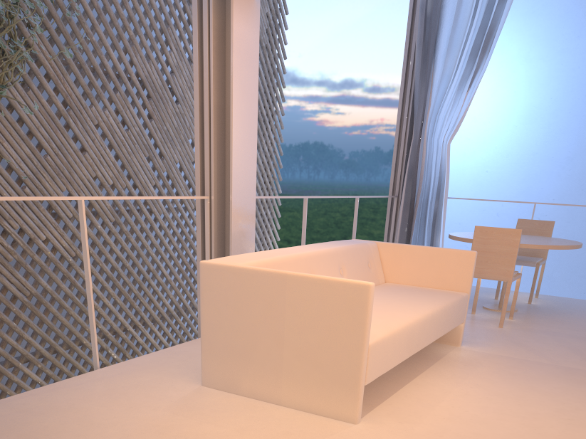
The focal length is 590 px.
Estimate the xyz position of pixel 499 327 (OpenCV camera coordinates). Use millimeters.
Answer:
(909, 451, 2602)

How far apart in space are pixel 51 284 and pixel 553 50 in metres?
7.98

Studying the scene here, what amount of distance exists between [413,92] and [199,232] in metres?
1.98

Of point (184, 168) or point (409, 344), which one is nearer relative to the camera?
point (409, 344)

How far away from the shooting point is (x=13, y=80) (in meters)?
3.33

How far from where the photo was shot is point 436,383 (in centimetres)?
177

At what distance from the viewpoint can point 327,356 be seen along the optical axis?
56.6 inches

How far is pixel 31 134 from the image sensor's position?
3491 mm

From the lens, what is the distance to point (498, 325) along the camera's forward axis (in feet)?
8.67

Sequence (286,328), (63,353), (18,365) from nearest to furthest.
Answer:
(286,328) < (18,365) < (63,353)

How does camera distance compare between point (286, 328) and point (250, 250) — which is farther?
point (250, 250)

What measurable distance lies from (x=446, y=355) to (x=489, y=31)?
2069 millimetres

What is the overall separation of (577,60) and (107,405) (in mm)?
9137

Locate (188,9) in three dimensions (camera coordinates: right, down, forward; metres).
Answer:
(-0.71, -1.32, 4.77)

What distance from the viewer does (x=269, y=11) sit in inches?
232

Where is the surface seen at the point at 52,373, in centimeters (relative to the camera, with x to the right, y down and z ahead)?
(-145, 87, 343)

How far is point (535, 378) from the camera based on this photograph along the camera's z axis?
6.12 ft

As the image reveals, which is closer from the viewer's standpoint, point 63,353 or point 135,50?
point 63,353

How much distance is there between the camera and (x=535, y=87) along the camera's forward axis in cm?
942

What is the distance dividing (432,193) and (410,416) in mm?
2420

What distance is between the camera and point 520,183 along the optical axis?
373 inches

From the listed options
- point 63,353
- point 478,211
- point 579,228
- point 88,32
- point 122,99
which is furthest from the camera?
point 478,211

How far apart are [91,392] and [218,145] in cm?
101
